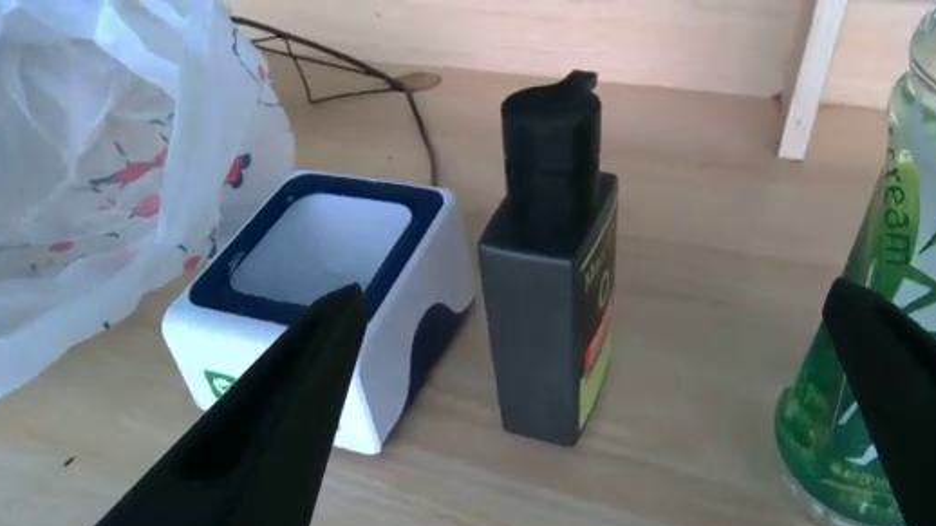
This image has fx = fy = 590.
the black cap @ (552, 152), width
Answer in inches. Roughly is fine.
Approximately 1 inch
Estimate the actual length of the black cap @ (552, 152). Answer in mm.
Approximately 46 millimetres
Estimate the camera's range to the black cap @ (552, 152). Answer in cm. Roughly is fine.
Approximately 17 centimetres
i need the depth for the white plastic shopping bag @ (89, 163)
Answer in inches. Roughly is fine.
Approximately 18 inches
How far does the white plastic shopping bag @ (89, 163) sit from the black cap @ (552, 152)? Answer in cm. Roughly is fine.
Approximately 46 centimetres
